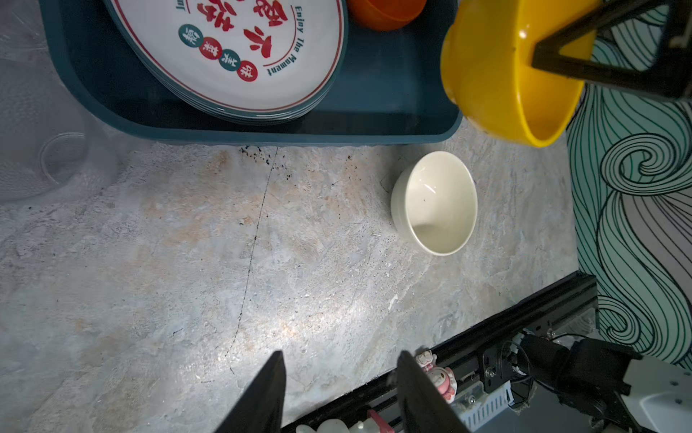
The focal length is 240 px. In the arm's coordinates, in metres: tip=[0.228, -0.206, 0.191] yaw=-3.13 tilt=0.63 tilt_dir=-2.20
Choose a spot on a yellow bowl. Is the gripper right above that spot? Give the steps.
Yellow bowl: at (517, 101)
Spot straight below the gripper: (269, 278)
Gap right in the picture ≈ 0.100 m
Gap up in the picture ≈ 0.112 m
Picture right, in the arm's axes = (cos(yaw), sin(yaw)) = (cos(-3.13), sin(-3.13)) = (-1.000, -0.012)
Picture up, in the arm's axes = (-sin(yaw), cos(yaw)) = (0.012, -1.000)
Move = gap right × picture right + gap up × picture up = 0.100 × (-1.000, -0.012) + 0.112 × (0.012, -1.000) = (-0.099, -0.113) m
Goal = tip + move = (0.228, -0.206) + (-0.099, -0.113) = (0.129, -0.319) m
Distance to move = √((-0.099)² + (-0.113)²) = 0.150 m
Lined up (within 0.02 m)? 0.150 ≥ 0.02, so no
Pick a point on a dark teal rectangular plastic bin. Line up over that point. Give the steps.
Dark teal rectangular plastic bin: at (385, 104)
Spot straight below the gripper: (269, 278)
Gap right in the picture ≈ 0.147 m
Gap up in the picture ≈ 0.204 m
Picture right, in the arm's axes = (cos(yaw), sin(yaw)) = (cos(-3.13), sin(-3.13)) = (-1.000, -0.012)
Picture up, in the arm's axes = (-sin(yaw), cos(yaw)) = (0.012, -1.000)
Move = gap right × picture right + gap up × picture up = 0.147 × (-1.000, -0.012) + 0.204 × (0.012, -1.000) = (-0.145, -0.206) m
Goal = tip + move = (0.228, -0.206) + (-0.145, -0.206) = (0.083, -0.412) m
Distance to move = √((-0.145)² + (-0.206)²) = 0.252 m
Lined up already (within 0.02 m)? 0.252 ≥ 0.02, so no
